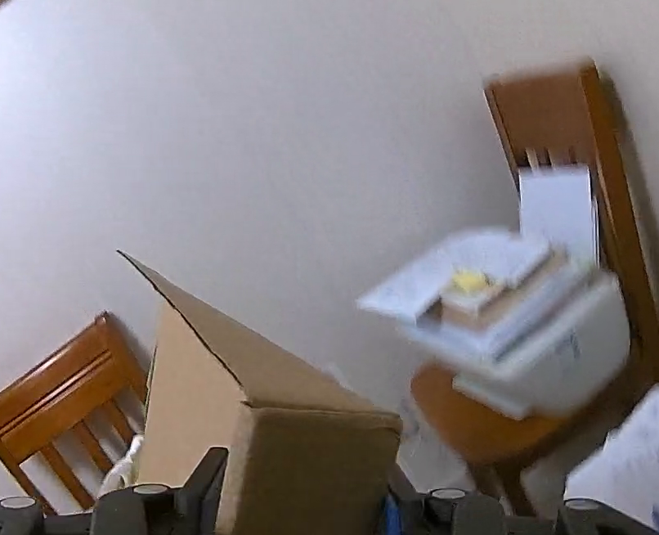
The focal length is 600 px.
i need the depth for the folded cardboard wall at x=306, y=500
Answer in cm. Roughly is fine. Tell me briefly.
About 10 centimeters.

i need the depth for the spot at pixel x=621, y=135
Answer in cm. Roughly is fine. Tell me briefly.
About 85 centimeters.

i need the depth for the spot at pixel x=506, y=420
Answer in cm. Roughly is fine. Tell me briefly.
About 93 centimeters.

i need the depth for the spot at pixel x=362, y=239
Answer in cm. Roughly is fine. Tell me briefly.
About 121 centimeters.

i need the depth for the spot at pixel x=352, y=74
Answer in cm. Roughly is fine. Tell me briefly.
About 116 centimeters.

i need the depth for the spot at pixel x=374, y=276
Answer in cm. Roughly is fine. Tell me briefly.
About 123 centimeters.

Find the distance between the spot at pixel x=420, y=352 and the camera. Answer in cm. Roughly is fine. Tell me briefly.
Maybe 127 centimeters.

